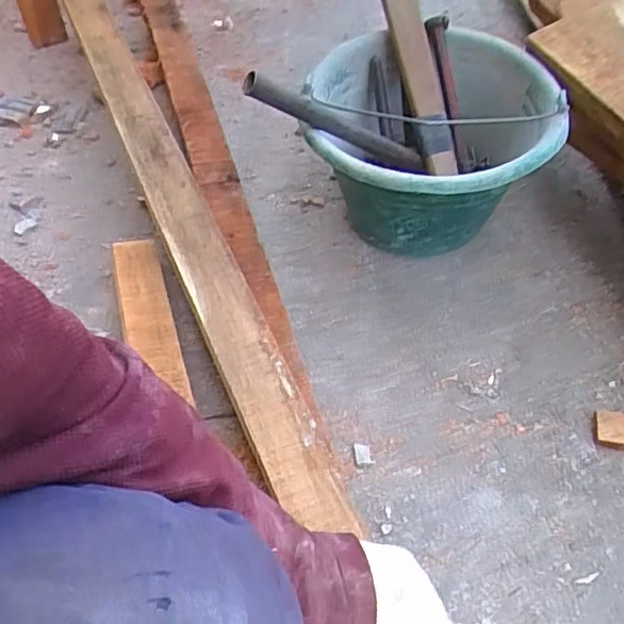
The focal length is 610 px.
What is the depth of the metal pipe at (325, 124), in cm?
61.1
